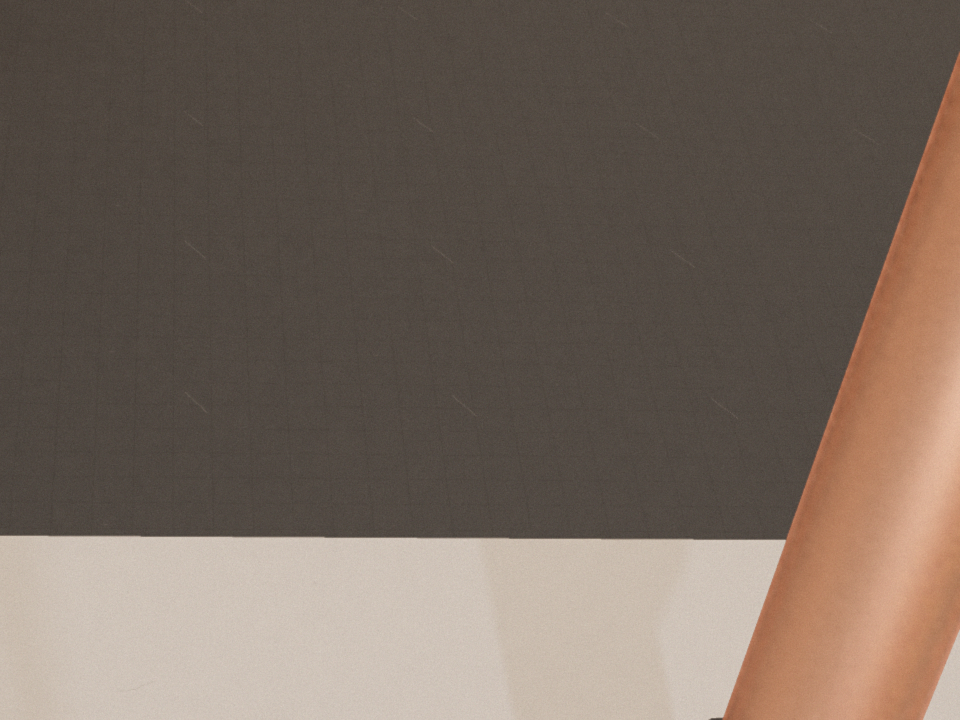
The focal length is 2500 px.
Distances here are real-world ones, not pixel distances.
The point at (920, 639) and the point at (227, 528) are 1.51m apart.
The distance between the camera and the point at (941, 374) comes out to 0.54m.
Measured from the camera, the point at (227, 528) is 2.05m away.
The point at (155, 355) lies at roughly 2.22m from the camera.
The actual distance between the point at (155, 355) and the point at (386, 388) is close to 0.21m.
From the viewpoint of this photo, the point at (386, 388) is 2.22m away.
From the lens, the point at (920, 639) is about 0.57m away.
The photo places the point at (831, 380) at a depth of 2.29m.
